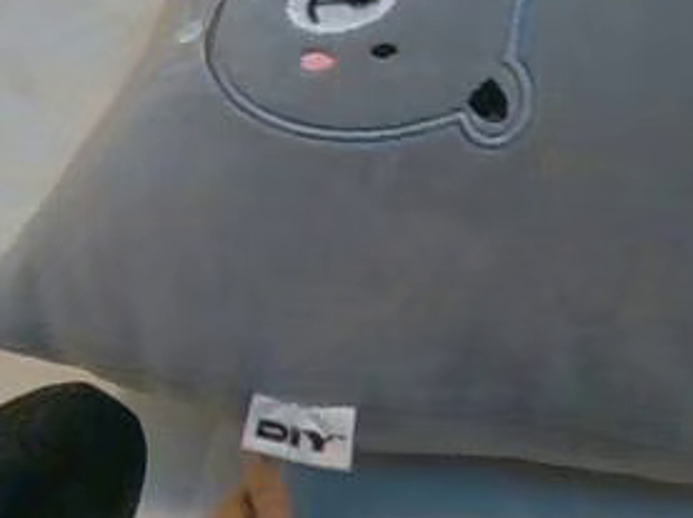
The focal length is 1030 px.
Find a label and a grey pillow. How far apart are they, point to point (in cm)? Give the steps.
Label: at (313, 436), depth ≈ 25.1 cm
Grey pillow: at (546, 131), depth ≈ 23.4 cm
Offset in the image plane ≈ 8.9 cm
Depth offset = 25.1 − 23.4 = 1.7 cm
Total distance = √(offset in the image plane² + depth offset²) = √(8.9² + 1.7²) = 9.1 cm
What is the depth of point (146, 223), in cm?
24.4
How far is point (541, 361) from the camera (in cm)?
23.8
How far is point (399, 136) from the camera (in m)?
0.235
